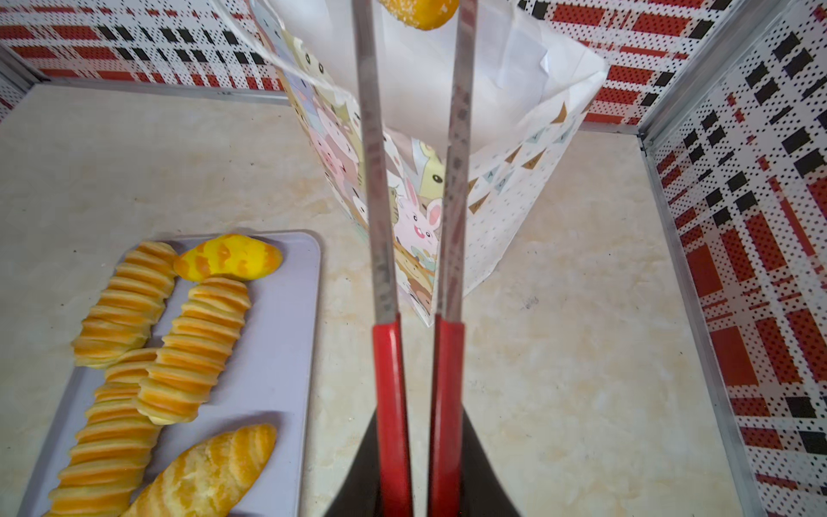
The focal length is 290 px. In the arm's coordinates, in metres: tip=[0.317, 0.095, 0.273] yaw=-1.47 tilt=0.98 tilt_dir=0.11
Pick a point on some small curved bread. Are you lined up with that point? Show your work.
Small curved bread: at (205, 481)
Where the gripper would land if lowered straight down: (415, 418)
Gap right in the image: about -0.191 m
Gap up in the image: about -0.041 m
Image right, in the arm's axes = (cos(yaw), sin(yaw)) = (cos(-1.47), sin(-1.47)) = (0.101, -0.995)
Image up, in the arm's axes = (-sin(yaw), cos(yaw)) = (0.995, 0.101)
Move = gap right * image right + gap up * image up = -0.191 * (0.101, -0.995) + (-0.041) * (0.995, 0.101) = (-0.060, 0.186) m
Target = tip + move = (0.317, 0.095) + (-0.060, 0.186) = (0.257, 0.281) m
Distance to move = sqrt((-0.060)^2 + 0.186^2) = 0.195 m
Lined up (within 0.02 m)? 0.195 >= 0.02, so no
